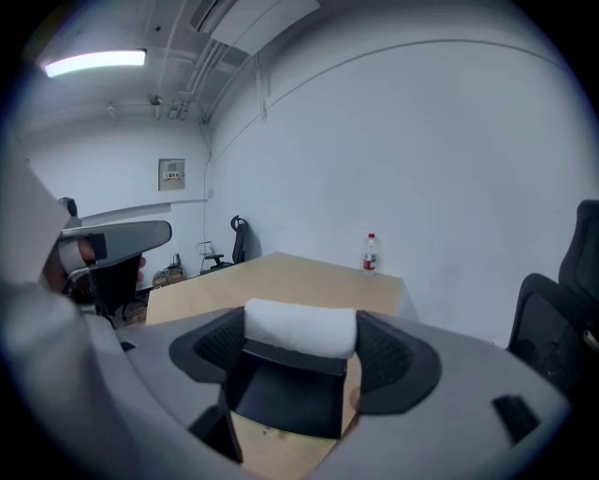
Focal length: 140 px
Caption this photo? A wide-angle view past a gripper to a wooden table with a bottle on it in a white-walled room.
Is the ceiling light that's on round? No, it's a long strip.
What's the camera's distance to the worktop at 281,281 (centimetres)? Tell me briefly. Maybe 74.1 cm.
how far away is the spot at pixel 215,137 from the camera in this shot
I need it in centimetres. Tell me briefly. Somewhere near 189.9 cm.
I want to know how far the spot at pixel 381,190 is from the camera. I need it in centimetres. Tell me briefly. Roughly 66.2 cm from the viewpoint.
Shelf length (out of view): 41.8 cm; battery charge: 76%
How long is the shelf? 41.8 cm
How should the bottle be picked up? Grip it gently around the middle and keep it upright, so it isn't crushed or tipped over.
